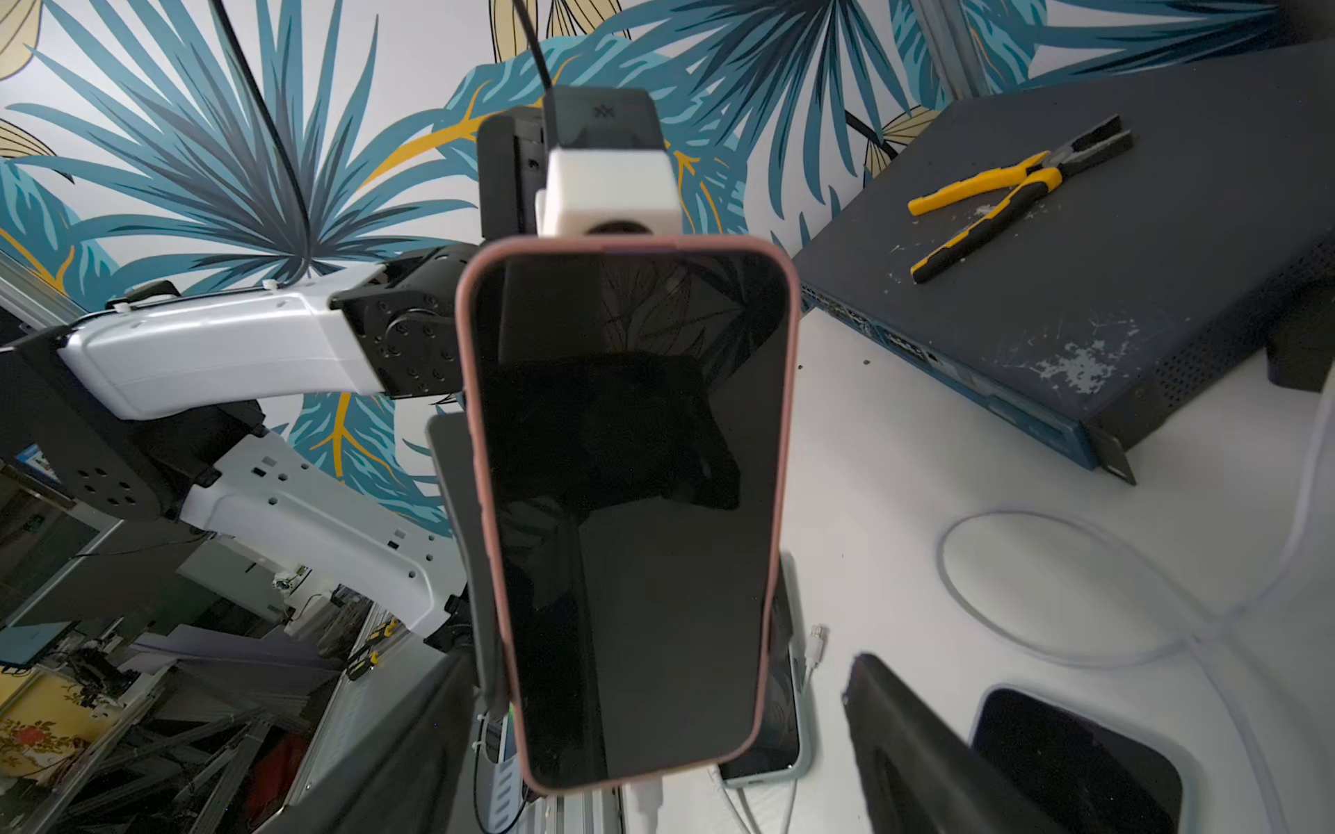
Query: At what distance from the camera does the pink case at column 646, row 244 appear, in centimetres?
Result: Close to 9 centimetres.
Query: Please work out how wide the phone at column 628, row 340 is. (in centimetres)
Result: The phone at column 628, row 340: about 7 centimetres.
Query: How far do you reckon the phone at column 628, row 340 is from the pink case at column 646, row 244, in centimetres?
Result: Around 2 centimetres, point to point.
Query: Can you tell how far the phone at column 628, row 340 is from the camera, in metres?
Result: Estimated at 0.10 metres.
